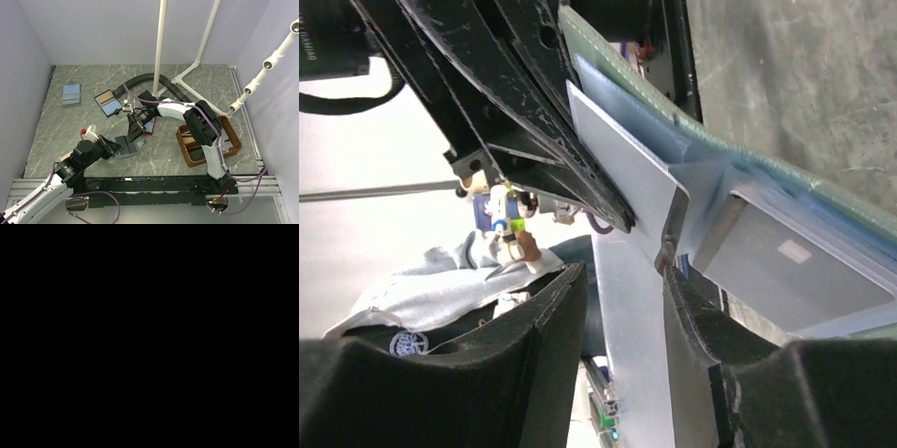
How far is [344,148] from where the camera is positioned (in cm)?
263.8

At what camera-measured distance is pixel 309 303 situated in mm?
2506

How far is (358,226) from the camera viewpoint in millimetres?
2598

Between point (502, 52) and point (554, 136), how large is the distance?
37 mm

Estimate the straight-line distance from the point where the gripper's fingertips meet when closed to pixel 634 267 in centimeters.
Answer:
37.7

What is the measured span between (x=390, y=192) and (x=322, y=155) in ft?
1.459

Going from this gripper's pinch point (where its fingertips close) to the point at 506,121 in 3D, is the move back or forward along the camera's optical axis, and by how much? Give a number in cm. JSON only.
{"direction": "forward", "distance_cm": 4.1}

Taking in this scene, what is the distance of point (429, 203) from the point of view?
8.713 feet

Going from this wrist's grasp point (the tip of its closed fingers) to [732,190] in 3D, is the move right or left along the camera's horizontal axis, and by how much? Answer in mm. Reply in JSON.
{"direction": "right", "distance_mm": 33}

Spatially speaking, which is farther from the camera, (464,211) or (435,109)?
(464,211)

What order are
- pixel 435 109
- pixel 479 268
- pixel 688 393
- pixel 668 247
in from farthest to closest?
1. pixel 479 268
2. pixel 435 109
3. pixel 668 247
4. pixel 688 393

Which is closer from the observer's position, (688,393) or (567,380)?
(688,393)

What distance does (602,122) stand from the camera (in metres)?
0.135

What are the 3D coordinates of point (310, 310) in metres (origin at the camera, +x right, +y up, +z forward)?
(-1.649, -0.498, 2.501)

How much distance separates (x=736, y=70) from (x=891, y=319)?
17.7 cm

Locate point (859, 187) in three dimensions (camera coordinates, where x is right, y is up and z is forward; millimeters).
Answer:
(110, 15, 160)

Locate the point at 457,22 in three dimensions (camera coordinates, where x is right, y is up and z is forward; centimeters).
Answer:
(-5.0, 7.2, 15.0)

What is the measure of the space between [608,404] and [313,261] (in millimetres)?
2437

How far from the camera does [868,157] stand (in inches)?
6.05

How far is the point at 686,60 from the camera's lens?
12.21 inches

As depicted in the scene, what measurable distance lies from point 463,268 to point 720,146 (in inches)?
46.31

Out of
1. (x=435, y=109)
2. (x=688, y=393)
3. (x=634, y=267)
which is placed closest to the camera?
(x=688, y=393)

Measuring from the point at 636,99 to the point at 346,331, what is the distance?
1.185 m

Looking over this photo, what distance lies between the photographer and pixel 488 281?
113.4 cm

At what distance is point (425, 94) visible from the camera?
0.175m

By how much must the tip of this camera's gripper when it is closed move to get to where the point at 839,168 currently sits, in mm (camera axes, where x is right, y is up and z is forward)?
(98, 43, 20)

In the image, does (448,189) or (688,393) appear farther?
(448,189)
